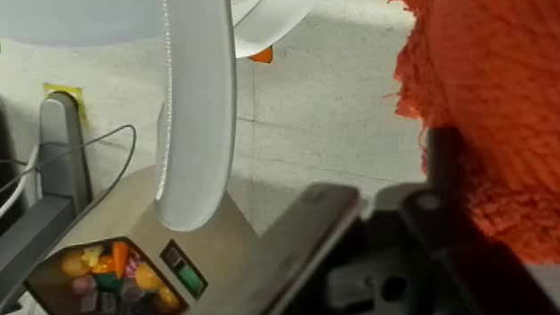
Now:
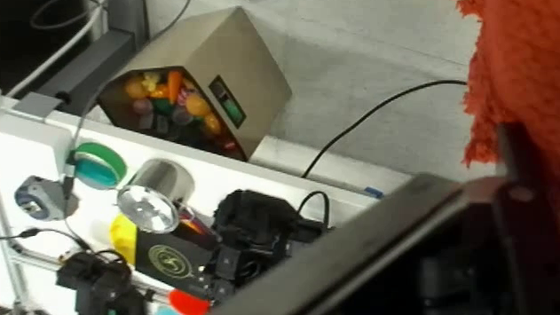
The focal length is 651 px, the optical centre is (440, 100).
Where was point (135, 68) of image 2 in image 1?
[70, 244]
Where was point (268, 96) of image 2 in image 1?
[233, 253]
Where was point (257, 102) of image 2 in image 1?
[220, 264]
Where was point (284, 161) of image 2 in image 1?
out of view
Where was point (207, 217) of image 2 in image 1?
out of view
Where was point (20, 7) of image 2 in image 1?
out of view
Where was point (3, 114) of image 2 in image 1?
out of view
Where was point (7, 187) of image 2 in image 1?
out of view
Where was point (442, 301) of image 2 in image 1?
on the gripper
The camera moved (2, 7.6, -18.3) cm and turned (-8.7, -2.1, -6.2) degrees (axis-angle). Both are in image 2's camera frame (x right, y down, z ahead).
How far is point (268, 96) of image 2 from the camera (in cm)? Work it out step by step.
In image 1: (233, 253)
Lens distortion: small
Corrected for the turn = (233, 253) rotated by (8.7, 2.1, 6.2) degrees = (253, 130)
Disparity in y = 130 - 96 = 34 px
Pixels from centre = 130 - 100 = 30 px
Depth = (focal length * move down - pixels from centre * move ahead) / disparity = (651 * 7.6 - 30 * (-18.3)) / 34 = (4947.6 - (-549)) / 34 = 5496.6 / 34 = 161.7 cm
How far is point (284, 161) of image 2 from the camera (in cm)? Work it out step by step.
In image 1: out of view, so can't triangulate
Depth: about 179.9 cm
